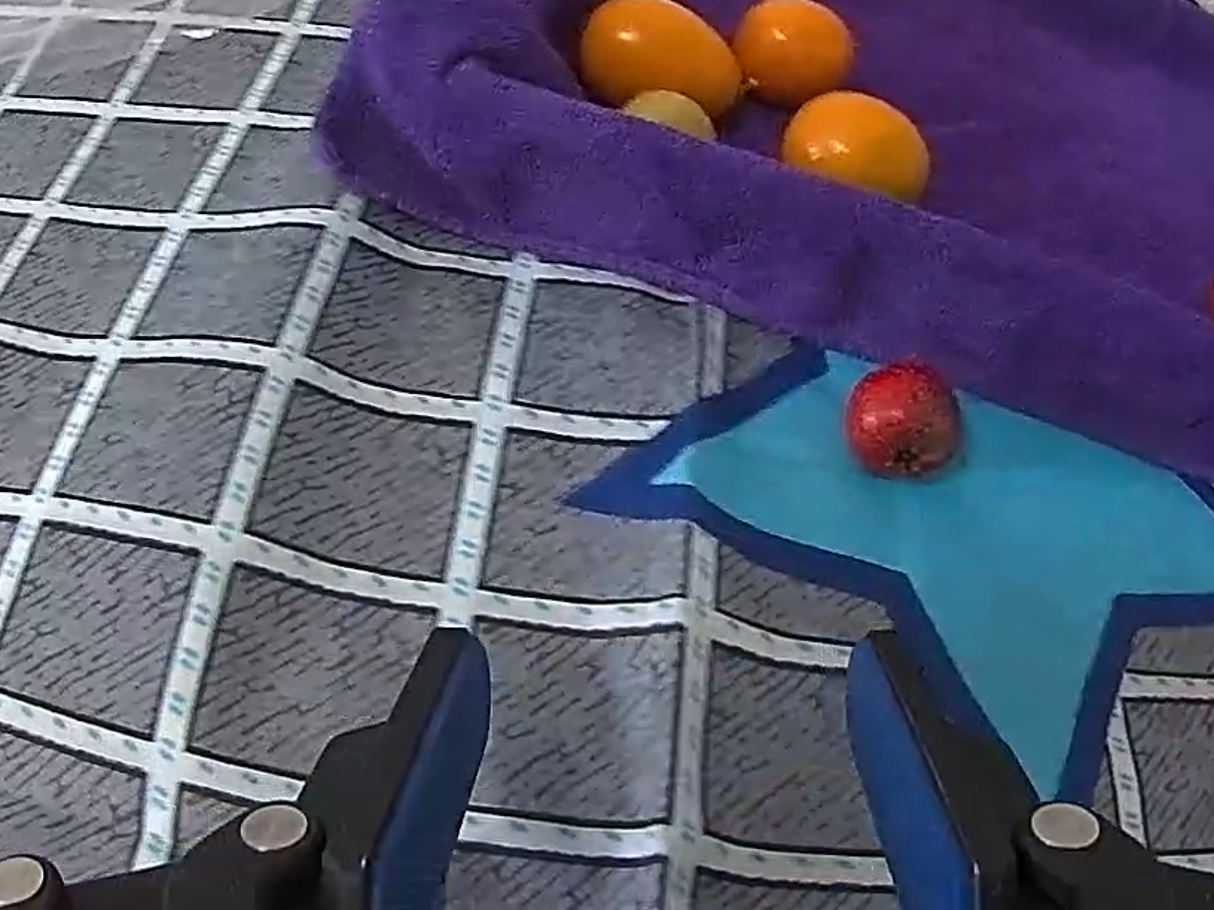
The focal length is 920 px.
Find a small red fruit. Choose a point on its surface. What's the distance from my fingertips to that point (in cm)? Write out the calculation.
Where the fingertips would meet: pixel (667, 657), depth ≈ 13.1 cm
Small red fruit: pixel (900, 417), depth ≈ 16.8 cm
Ahead = object depth − fingertip depth = 16.8 − 13.1 = 3.7 cm
Right of the fingertips ≈ 4.4 cm
Down from the fingertips ≈ -3.5 cm
Distance = √(ahead² + right² + down²) = √(3.7² + 4.4² + (-3.5)²) = 6.7 cm
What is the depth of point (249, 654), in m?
0.135
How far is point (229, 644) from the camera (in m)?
0.135
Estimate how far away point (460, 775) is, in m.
0.092
